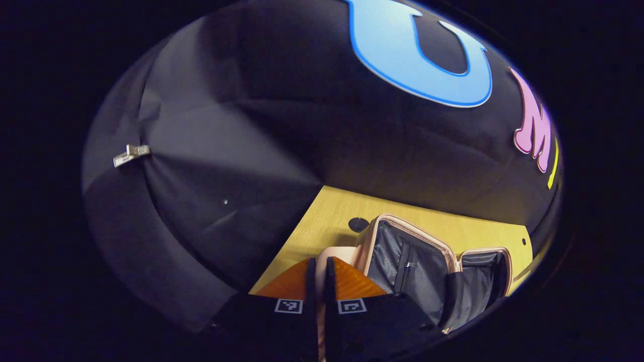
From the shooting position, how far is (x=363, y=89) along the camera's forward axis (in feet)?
0.733

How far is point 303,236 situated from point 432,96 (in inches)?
16.32

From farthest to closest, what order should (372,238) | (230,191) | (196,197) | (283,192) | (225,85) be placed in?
(283,192), (230,191), (196,197), (225,85), (372,238)

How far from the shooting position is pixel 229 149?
0.335 m

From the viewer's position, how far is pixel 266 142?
36.9 cm

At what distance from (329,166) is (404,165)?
191mm

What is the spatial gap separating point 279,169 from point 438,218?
523 mm

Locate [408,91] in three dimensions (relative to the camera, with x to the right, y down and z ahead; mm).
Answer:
(142, -172, 191)

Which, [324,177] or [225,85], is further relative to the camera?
[324,177]

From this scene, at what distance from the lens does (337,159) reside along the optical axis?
1.271 ft

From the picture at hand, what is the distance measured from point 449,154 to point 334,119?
25.6 cm

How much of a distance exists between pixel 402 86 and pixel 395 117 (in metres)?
0.072

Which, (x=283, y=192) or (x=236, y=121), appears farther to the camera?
(x=283, y=192)

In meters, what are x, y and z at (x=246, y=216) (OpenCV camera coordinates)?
(-0.222, 0.109, 0.436)

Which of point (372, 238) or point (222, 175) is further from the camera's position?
point (222, 175)

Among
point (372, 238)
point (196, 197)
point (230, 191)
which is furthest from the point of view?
point (230, 191)

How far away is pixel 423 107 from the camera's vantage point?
20.8cm

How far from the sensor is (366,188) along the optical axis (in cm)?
45.0

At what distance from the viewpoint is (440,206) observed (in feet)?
1.304

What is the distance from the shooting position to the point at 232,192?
386 mm

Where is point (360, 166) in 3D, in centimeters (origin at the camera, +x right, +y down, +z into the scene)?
(9.6, -4.9, 38.2)

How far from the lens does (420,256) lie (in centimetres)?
19.6

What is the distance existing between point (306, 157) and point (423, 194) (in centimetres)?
34.2
